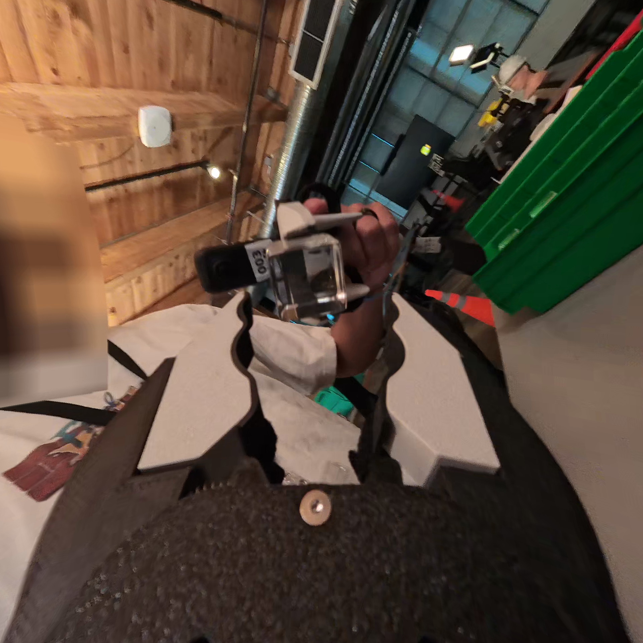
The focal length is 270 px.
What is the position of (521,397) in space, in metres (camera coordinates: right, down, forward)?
(0.223, 0.084, 0.300)

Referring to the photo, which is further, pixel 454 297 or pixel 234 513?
pixel 454 297

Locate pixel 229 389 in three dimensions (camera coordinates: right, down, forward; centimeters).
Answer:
(-2.7, 2.0, 7.8)

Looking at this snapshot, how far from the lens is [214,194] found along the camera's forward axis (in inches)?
142.04

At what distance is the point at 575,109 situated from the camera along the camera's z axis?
36.1 cm

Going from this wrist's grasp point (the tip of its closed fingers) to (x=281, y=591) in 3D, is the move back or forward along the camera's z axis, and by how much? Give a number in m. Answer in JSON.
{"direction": "back", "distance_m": 0.112}

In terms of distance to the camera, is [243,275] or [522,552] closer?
[522,552]

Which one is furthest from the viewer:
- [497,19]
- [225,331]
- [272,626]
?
[497,19]

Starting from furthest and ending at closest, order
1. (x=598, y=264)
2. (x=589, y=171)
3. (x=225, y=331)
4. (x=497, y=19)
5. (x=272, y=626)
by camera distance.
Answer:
(x=497, y=19), (x=598, y=264), (x=589, y=171), (x=225, y=331), (x=272, y=626)

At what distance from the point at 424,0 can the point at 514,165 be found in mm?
6459

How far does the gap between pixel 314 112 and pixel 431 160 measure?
2.096 metres

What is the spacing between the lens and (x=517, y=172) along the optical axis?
0.419 m

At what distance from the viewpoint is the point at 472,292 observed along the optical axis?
9.064 feet

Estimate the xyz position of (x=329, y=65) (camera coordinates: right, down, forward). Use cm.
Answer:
(9.1, -296.1, 312.4)

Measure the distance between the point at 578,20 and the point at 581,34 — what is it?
7.746ft

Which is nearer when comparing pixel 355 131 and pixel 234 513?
pixel 234 513

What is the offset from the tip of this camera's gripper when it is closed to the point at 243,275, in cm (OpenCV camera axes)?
(-7.8, -3.2, 12.3)

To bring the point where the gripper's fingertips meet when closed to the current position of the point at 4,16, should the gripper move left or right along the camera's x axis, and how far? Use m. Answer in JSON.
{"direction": "left", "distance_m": 1.628}

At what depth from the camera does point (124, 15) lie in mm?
1805

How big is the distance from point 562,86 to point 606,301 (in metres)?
2.757

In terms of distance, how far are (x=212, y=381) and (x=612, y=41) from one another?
339.5cm

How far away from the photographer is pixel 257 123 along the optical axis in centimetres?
323.7

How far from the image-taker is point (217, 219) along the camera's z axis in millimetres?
3545

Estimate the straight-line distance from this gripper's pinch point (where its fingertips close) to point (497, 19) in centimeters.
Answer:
701.8

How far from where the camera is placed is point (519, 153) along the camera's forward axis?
3.661 ft

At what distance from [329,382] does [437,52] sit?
6864 mm

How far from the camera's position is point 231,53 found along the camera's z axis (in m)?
2.691
